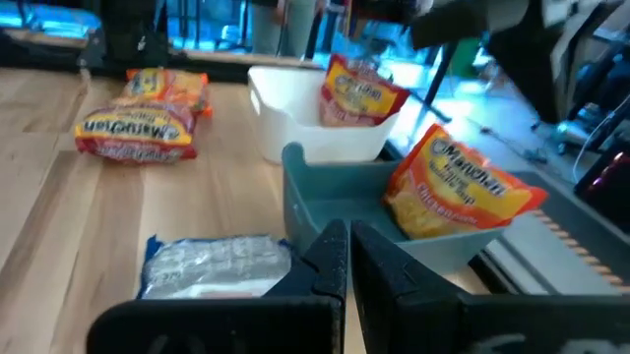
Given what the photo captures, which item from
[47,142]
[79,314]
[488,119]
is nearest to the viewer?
[79,314]

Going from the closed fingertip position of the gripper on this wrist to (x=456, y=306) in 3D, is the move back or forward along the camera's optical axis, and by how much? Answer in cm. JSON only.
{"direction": "back", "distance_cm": 6.9}

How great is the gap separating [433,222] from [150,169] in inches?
12.38

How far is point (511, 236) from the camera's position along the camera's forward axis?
1.796m

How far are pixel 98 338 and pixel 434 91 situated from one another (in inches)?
139.38

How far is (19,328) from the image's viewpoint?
0.682ft

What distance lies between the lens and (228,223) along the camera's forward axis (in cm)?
32.0

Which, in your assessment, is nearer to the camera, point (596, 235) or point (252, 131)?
point (252, 131)

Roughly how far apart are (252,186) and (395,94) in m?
0.222

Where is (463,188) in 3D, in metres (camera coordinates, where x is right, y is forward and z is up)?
(0.139, 0.314, -0.010)

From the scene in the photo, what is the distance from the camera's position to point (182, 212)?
319mm

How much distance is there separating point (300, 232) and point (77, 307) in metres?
0.168

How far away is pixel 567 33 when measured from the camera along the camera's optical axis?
0.662 feet

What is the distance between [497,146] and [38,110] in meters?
3.028

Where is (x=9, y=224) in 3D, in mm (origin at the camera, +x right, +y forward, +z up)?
(-263, 266, -39)

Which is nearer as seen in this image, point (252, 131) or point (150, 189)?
point (150, 189)

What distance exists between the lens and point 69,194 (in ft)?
1.002

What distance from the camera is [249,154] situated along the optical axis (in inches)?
16.72

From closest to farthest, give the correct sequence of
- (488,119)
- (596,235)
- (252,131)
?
(252,131) < (596,235) < (488,119)

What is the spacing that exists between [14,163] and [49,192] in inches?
2.43

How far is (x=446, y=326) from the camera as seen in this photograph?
0.138ft

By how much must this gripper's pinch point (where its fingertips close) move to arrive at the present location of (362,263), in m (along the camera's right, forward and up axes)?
(0.000, -0.026, -0.004)

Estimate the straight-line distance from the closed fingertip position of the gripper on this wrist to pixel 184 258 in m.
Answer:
0.183

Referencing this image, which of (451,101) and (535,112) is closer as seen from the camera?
(535,112)

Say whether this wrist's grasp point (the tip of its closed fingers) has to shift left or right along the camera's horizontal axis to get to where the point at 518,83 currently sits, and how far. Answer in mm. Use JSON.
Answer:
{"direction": "right", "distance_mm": 130}

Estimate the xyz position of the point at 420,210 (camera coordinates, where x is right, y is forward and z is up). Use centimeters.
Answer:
(10.3, 33.5, -3.4)

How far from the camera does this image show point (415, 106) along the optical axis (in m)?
3.131
